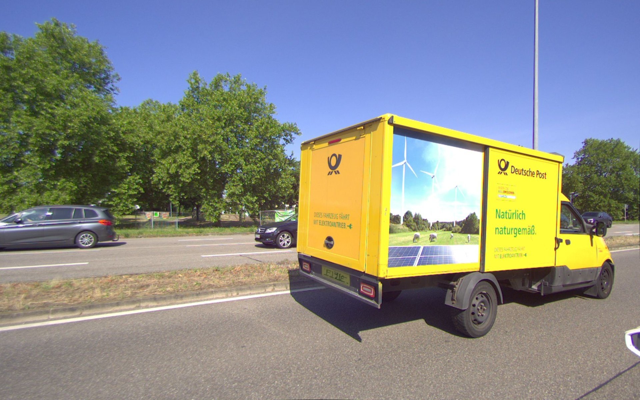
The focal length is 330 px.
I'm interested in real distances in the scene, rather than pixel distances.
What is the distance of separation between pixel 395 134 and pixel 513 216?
6.91ft

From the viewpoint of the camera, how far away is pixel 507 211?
4.04m

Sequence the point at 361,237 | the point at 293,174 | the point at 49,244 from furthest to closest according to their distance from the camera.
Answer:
the point at 49,244, the point at 361,237, the point at 293,174

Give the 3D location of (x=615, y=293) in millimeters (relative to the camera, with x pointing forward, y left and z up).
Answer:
(5825, -5203, -1548)

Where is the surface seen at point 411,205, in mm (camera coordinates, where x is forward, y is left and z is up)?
(3267, -887, -32)

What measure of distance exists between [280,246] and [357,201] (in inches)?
31.8

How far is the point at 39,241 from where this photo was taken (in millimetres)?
11638

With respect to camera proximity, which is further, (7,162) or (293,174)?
(7,162)

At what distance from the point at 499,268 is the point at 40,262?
32.2 ft

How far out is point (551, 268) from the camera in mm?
4710

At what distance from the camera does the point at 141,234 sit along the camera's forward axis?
18.3m

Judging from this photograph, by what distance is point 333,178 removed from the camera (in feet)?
9.19

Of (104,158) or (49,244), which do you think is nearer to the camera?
(49,244)

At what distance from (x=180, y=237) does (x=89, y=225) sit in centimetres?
458

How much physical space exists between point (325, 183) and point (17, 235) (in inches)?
535

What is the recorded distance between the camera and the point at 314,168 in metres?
2.72

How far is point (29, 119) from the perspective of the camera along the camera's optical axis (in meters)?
21.7

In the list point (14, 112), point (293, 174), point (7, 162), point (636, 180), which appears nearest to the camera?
point (293, 174)

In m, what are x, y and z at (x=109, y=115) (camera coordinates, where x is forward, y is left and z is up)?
(27.02, 17.57, 6.91)

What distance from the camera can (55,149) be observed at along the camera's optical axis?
27.7 metres

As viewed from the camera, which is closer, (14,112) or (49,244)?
(49,244)

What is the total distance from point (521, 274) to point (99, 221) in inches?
542

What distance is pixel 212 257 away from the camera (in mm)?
8864
